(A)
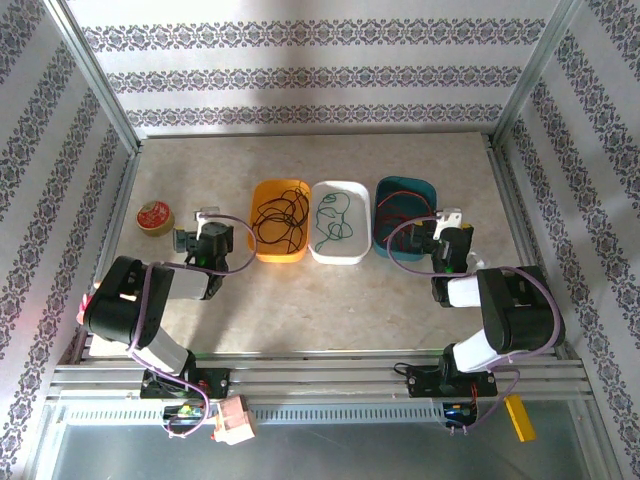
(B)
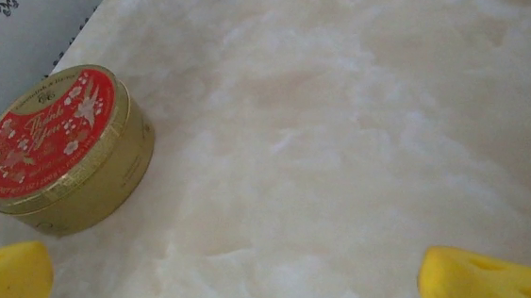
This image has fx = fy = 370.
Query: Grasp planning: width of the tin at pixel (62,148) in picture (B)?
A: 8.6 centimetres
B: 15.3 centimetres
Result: A: 8.6 centimetres
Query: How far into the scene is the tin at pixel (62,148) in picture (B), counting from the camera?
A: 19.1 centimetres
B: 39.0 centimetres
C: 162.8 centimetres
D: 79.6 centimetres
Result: A: 19.1 centimetres
